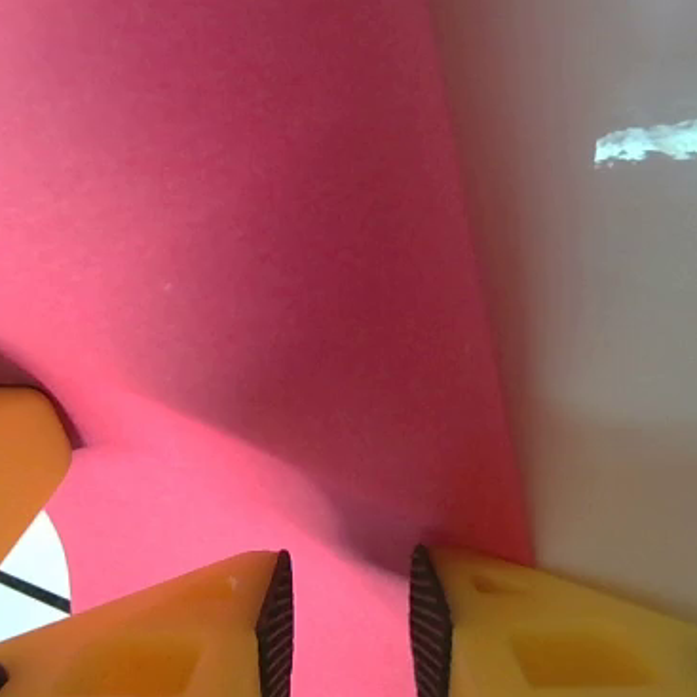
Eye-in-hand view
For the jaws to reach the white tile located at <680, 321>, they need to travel 2.9 cm right, 4.1 cm up and 0.8 cm back.
